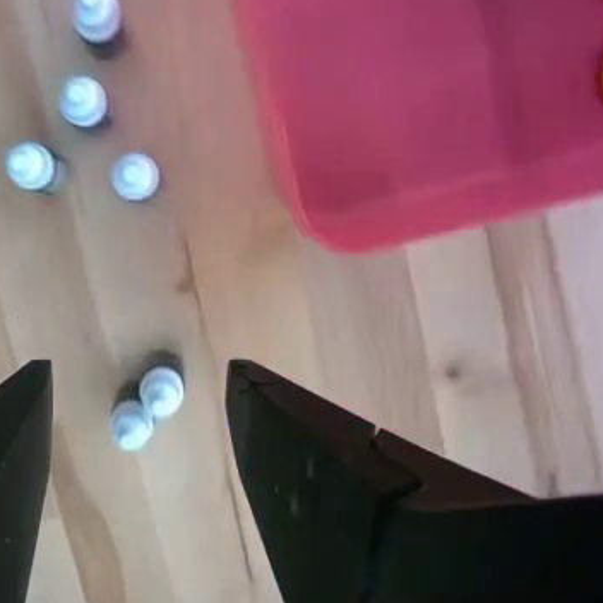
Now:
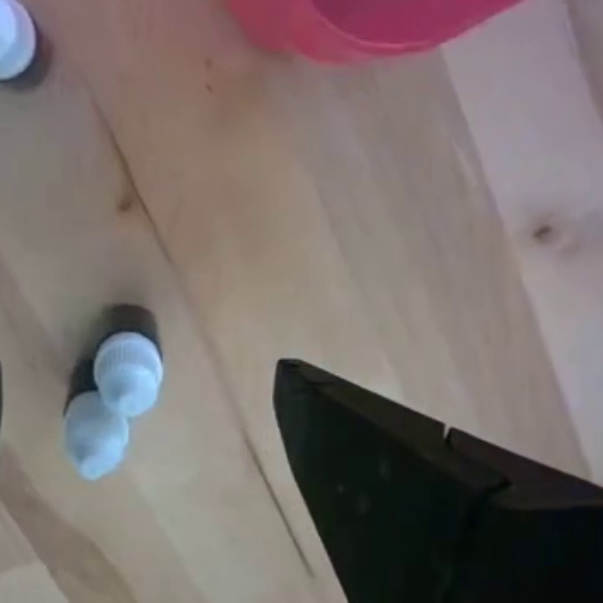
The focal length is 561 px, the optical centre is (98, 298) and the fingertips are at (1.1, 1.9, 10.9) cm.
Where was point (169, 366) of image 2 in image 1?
[187, 397]
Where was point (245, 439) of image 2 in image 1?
[225, 465]
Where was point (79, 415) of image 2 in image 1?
[124, 412]
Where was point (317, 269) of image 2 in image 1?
[299, 361]
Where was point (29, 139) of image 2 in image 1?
[134, 235]
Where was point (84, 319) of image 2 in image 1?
[138, 355]
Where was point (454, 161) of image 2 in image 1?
[402, 316]
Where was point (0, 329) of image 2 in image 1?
[81, 346]
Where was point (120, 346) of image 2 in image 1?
[160, 374]
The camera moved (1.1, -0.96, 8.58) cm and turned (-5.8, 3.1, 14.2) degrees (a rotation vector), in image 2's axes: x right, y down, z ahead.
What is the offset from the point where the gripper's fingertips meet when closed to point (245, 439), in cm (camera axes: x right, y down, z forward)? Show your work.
Match in image 1: (225, 465)
Lens distortion: small
Without the rotation = (225, 465) rotated by (5.8, -3.1, -14.2) degrees = (220, 373)
Shift in y = 373 - 439 = -66 px
Pixels from centre = 373 - 298 = 75 px
Depth = (focal length * move down - pixels from centre * move ahead) / shift = (561 * (-0.96) - 75 * 8.58) / (-66) = (-538.56 - 643.5) / (-66) = -1182.06 / (-66) = 17.9 cm
Right of the camera = (x - centre x) * depth / focal length = (245 - 98) * 17.9 / 561 = 4.7 cm
Down from the camera = (y - centre y) * depth / focal length = (439 - 298) * 17.9 / 561 = 4.5 cm
Offset = (right, down, depth) - fingertips = (4.7, 4.5, 17.9) - (1.1, 1.9, 10.9) = (3.6, 2.6, 7.0) cm
Is that point where the fingertips would close? no
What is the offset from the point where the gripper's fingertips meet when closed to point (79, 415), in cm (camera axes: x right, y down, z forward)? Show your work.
Match in image 1: (124, 412)
Lens distortion: small
Without the rotation = (124, 412) rotated by (5.8, -3.1, -14.2) degrees = (114, 348)
Shift in y = 348 - 415 = -67 px
Pixels from centre = 348 - 298 = 50 px
Depth = (focal length * move down - pixels from centre * move ahead) / shift = (561 * (-0.96) - 50 * 8.58) / (-67) = (-538.56 - 429) / (-67) = -967.56 / (-67) = 14.4 cm
Right of the camera = (x - centre x) * depth / focal length = (79 - 98) * 14.4 / 561 = -0.5 cm
Down from the camera = (y - centre y) * depth / focal length = (415 - 298) * 14.4 / 561 = 3.0 cm
Offset = (right, down, depth) - fingertips = (-0.5, 3.0, 14.4) - (1.1, 1.9, 10.9) = (-1.6, 1.1, 3.5) cm
Is that point where the fingertips would close? no
